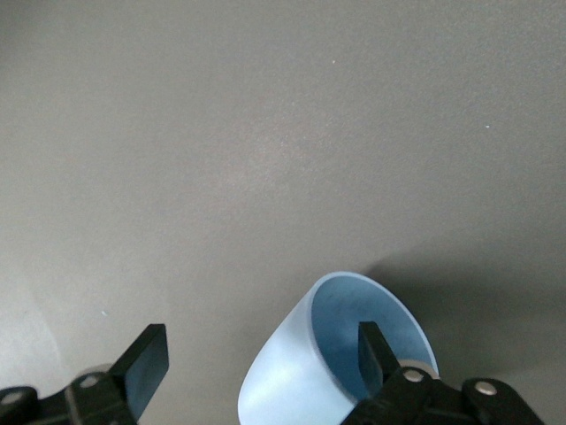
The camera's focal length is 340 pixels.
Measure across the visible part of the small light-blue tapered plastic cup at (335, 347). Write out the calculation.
Real span ≈ 10.1 cm
Edge pixels: (238, 398), (408, 309)
Span in pixels = √((408 − 238)² + (398 − 309)²) = 192 px
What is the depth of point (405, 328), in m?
0.174
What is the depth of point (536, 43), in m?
0.144
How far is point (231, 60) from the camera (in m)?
0.219
